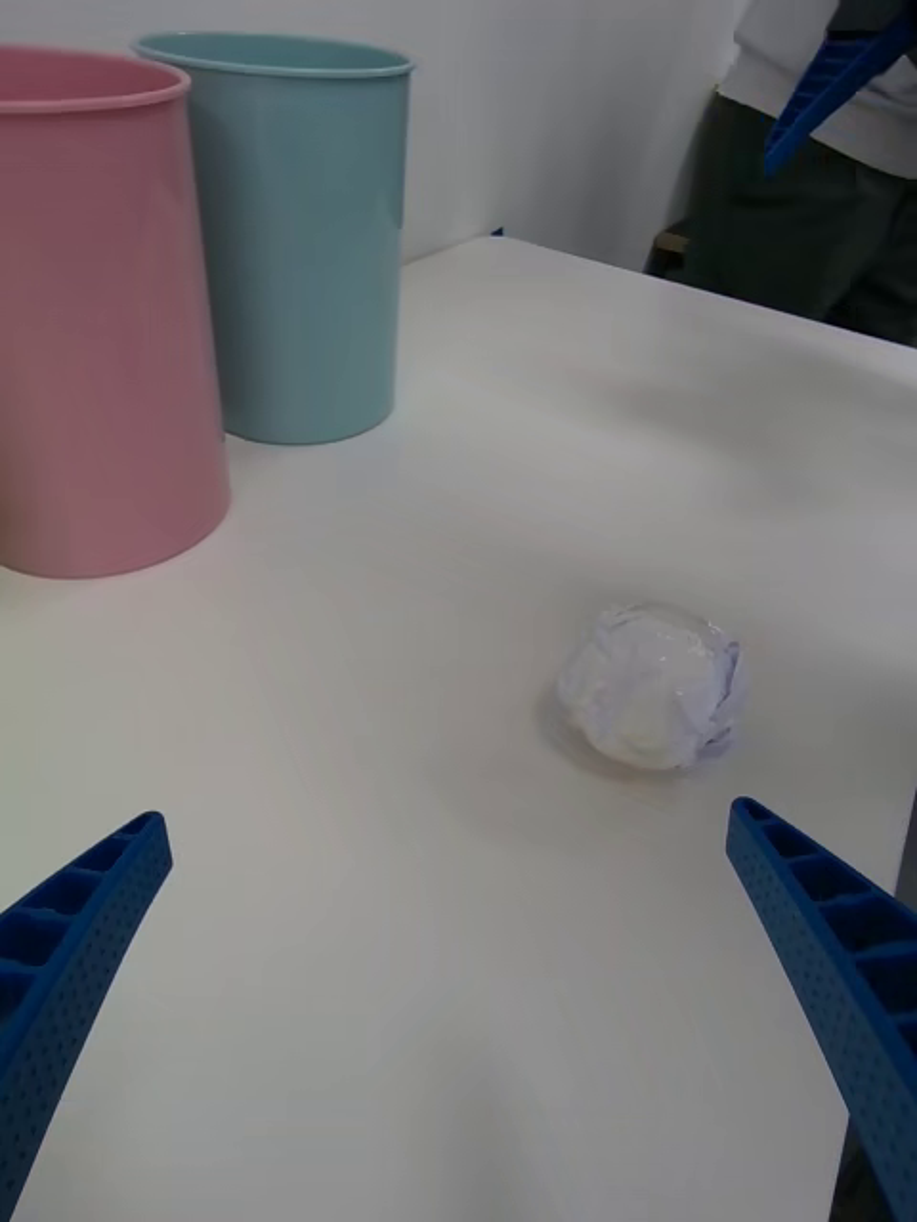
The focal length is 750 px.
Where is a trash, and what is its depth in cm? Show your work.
Position in the image: (656, 686)
Opposite edges: (567, 664), (732, 713)
Size in the image = √((732 − 567)² + (713 − 664)²) = 172 px
Real size ≈ 7.2 cm
Distance = focal length × real size / size in the image = 750 × 7.2 / 172 = 31.4 cm
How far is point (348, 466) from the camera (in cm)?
48.1
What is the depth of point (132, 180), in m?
0.283
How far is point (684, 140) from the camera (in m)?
1.338
